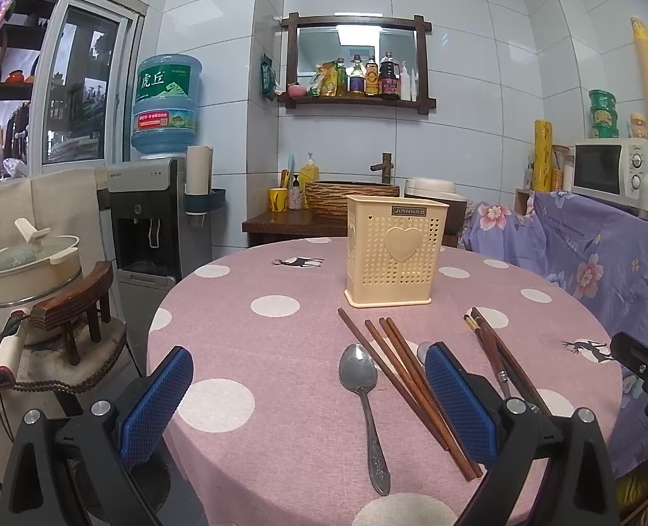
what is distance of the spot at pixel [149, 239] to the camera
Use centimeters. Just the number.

89.0

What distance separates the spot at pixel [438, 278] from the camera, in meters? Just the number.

0.537

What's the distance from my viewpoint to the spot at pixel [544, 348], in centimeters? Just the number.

29.1

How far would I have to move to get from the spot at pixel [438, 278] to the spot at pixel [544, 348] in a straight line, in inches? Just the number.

10.6

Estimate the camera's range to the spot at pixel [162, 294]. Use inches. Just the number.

36.2

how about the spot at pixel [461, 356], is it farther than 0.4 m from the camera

Nope.

